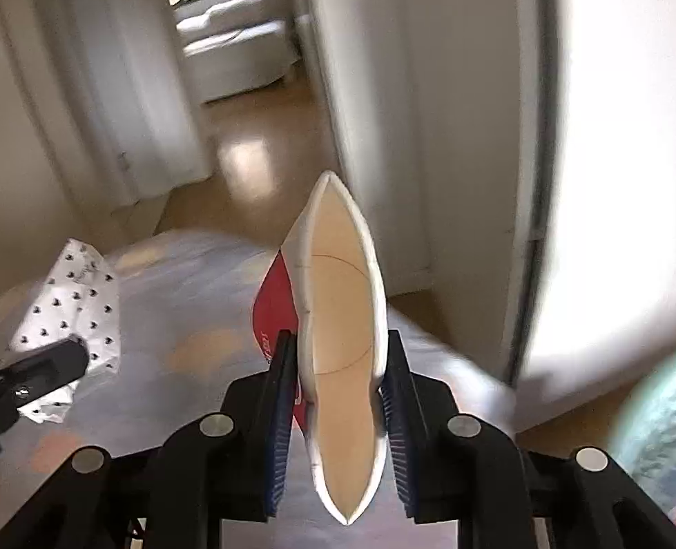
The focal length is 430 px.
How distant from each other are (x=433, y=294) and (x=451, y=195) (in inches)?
20.25

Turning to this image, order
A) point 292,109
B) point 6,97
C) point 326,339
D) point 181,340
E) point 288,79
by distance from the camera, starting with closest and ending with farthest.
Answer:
point 326,339, point 181,340, point 6,97, point 292,109, point 288,79

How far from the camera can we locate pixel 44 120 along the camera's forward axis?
0.908 meters

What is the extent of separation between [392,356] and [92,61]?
2.378 metres

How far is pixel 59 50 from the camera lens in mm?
1649

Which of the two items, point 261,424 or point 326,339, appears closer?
point 261,424

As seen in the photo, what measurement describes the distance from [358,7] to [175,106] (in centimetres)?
156.5

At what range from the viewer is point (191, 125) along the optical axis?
6.944 ft

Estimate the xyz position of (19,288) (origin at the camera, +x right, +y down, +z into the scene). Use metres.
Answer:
(-0.387, 0.024, 0.413)

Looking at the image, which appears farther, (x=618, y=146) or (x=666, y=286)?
(x=666, y=286)

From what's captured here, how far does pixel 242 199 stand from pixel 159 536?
2.087m

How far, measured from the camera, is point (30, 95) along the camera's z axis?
834 mm

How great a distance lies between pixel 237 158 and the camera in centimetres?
243.4

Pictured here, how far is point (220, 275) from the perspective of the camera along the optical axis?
359mm

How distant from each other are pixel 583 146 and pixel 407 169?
68.6 centimetres

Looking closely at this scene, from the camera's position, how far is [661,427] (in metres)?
0.242

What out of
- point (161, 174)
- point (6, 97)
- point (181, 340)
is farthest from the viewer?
point (161, 174)

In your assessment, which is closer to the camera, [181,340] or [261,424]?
[261,424]

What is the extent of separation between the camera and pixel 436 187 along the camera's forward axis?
38.72 inches

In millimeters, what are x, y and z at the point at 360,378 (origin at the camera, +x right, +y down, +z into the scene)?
(5, 26, 103)

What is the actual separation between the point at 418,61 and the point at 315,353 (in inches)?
34.62

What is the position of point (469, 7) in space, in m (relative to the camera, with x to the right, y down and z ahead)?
(0.180, -0.360, 0.478)

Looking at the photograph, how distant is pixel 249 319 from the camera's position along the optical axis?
318mm
